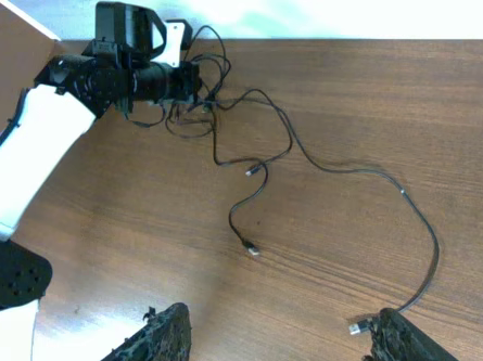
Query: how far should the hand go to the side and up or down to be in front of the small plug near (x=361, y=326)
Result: right: 0.102 m, down: 0.290 m
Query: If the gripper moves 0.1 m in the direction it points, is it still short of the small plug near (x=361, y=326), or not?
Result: yes
